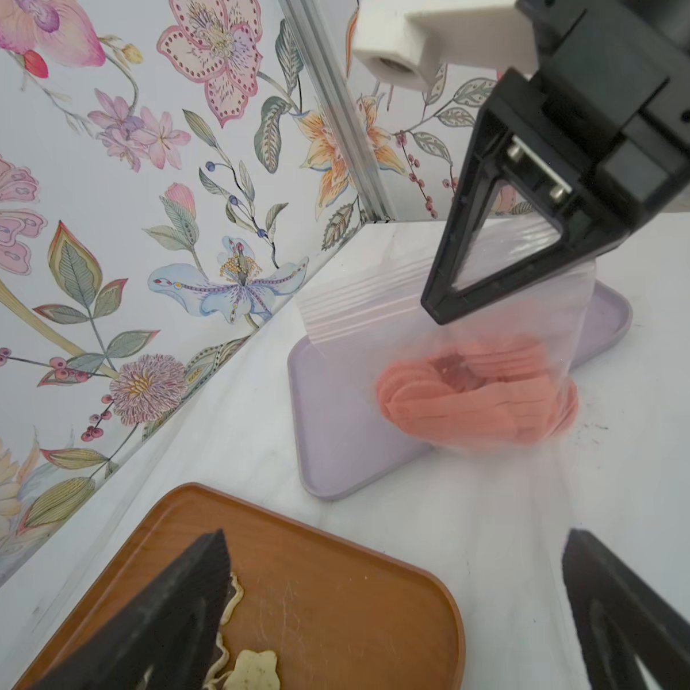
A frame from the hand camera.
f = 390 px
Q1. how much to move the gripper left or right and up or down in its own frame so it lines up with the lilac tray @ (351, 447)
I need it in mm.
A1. In the end effector's frame, pointing the fingers straight at the lilac tray @ (351, 447) calls for a shift of 40 mm to the left and 142 mm down.

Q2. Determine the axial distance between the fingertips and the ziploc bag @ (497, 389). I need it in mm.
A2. To be level with the ziploc bag @ (497, 389), the gripper must still advance 97 mm.

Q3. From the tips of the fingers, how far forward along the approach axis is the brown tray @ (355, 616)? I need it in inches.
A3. The approach-axis offset between the TCP and the brown tray @ (355, 616) is 3.0 in.

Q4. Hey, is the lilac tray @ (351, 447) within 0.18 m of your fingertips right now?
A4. No.

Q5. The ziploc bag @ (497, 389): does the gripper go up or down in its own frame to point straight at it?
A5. In the gripper's own frame, the vertical direction toward the ziploc bag @ (497, 389) is down.

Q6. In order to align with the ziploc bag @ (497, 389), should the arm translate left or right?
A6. The lateral correction needed for the ziploc bag @ (497, 389) is to the right.

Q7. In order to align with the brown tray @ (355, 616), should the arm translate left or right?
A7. For alignment with the brown tray @ (355, 616), the direction of travel is left.

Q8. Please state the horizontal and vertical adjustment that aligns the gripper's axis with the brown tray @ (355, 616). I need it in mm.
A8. To line the gripper up with the brown tray @ (355, 616) in its own frame, it should move 26 mm to the left and 163 mm down.

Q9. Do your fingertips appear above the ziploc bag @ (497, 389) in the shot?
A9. No.

